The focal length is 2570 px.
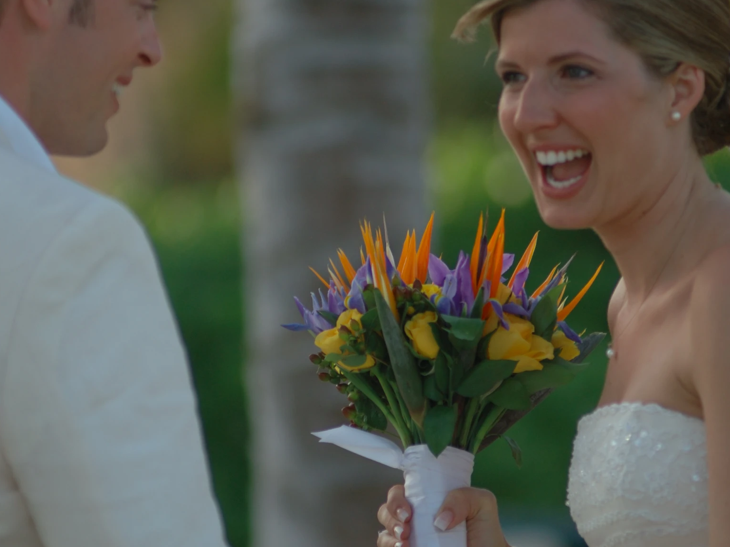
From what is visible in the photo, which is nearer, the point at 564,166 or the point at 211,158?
the point at 564,166

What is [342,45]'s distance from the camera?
378 inches

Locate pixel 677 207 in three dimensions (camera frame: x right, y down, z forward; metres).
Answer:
(0.71, -0.15, 5.83)

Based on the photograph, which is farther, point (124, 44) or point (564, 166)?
point (564, 166)

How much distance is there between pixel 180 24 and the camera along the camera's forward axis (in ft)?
156

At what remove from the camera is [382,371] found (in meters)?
5.30

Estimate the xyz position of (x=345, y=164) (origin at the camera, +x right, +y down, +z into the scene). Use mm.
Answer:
(-74, -407, 9566)

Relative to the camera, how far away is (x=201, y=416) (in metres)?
16.9

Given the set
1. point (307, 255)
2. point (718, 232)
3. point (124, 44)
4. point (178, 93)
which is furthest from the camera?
point (178, 93)

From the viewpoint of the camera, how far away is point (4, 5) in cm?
436

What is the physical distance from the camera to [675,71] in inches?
223

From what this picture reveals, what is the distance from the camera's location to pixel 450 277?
521 centimetres

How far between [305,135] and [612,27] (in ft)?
13.3

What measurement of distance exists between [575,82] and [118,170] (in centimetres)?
4453

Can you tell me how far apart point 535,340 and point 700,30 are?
0.91 meters

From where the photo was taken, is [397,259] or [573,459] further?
[397,259]

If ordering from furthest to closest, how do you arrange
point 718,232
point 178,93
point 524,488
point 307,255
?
point 178,93
point 524,488
point 307,255
point 718,232

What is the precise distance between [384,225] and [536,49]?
3404 mm

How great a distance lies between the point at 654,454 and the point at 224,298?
39.9ft

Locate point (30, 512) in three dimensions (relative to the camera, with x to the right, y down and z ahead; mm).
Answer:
(-503, 359, 3867)

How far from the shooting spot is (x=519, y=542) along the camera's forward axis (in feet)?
39.7

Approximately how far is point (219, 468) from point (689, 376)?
468 inches

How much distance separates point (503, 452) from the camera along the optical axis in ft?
49.6
